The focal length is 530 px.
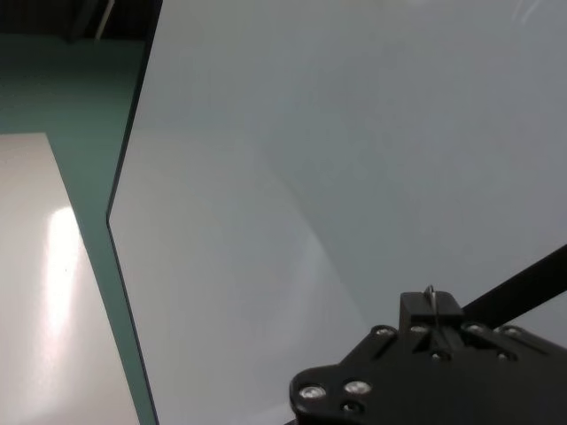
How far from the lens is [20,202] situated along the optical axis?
1.348m

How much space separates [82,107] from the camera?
1.830 meters

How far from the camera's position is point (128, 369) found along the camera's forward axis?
3.961ft

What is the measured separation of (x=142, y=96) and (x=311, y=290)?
0.411 m

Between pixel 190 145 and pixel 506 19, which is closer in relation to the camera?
pixel 506 19

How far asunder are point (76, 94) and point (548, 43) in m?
1.869

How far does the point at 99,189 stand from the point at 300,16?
1.427m

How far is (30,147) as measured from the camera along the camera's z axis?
1.477 meters

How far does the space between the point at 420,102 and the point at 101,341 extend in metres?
1.088

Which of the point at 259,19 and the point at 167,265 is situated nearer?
the point at 259,19

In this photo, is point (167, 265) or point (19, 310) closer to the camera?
point (167, 265)

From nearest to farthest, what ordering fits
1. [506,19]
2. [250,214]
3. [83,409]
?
[506,19] → [250,214] → [83,409]

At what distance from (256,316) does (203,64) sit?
24.2 cm

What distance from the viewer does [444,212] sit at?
0.913 feet

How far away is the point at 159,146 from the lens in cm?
64.2

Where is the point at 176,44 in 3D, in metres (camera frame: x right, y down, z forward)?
(-0.119, -0.182, 0.561)

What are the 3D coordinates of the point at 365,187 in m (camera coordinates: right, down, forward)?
(0.045, -0.020, 0.327)

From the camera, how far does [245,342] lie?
487mm

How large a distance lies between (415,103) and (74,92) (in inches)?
71.01

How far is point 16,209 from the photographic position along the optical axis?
1.330 meters

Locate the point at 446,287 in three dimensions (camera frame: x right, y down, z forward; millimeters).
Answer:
(82, 36, 285)

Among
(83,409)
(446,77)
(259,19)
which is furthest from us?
(83,409)

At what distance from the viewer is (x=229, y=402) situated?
530 mm
